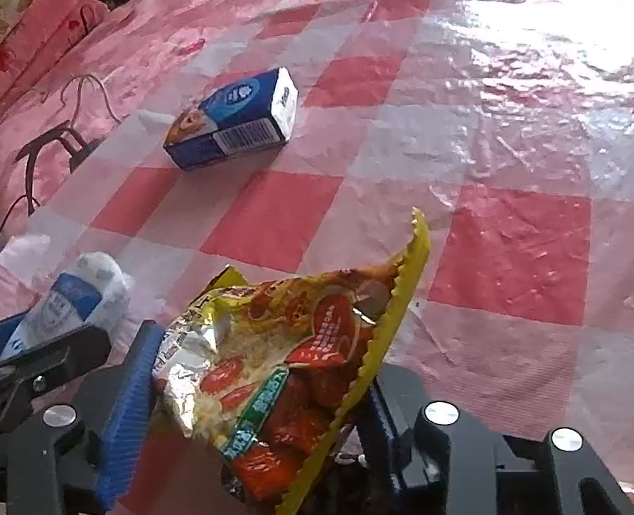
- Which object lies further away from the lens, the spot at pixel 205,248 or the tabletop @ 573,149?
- I'd go with the spot at pixel 205,248.
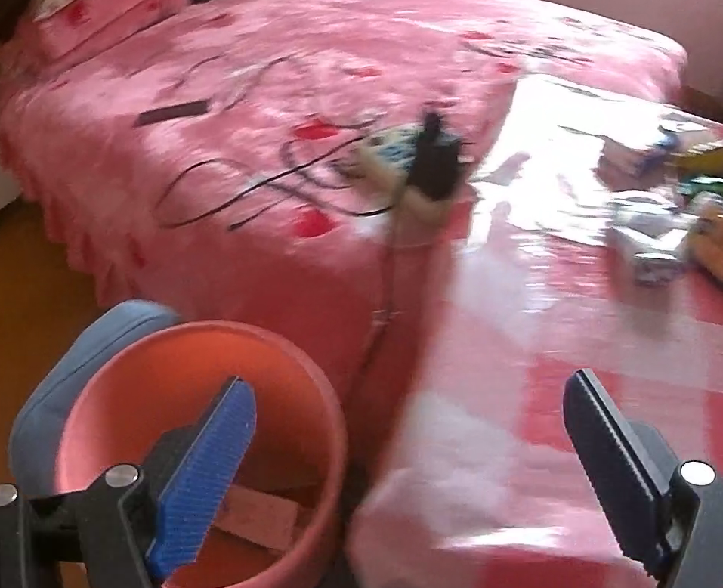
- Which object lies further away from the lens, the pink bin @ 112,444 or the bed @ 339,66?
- I'd go with the bed.
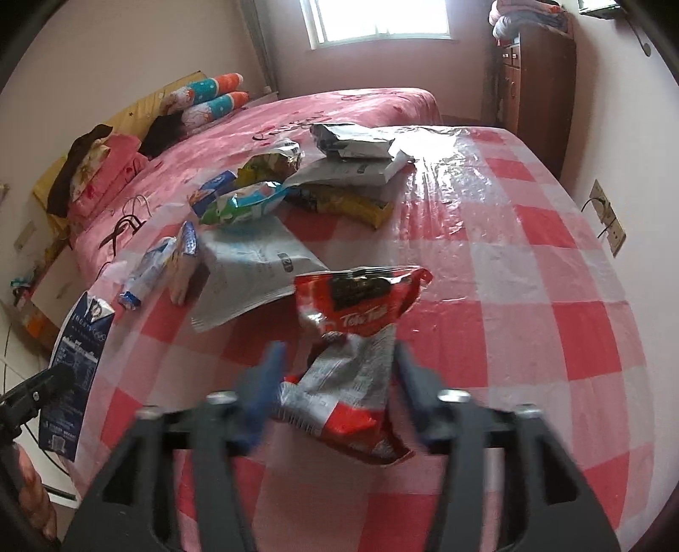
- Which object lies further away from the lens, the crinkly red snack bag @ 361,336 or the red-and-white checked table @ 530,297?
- I'd go with the red-and-white checked table.
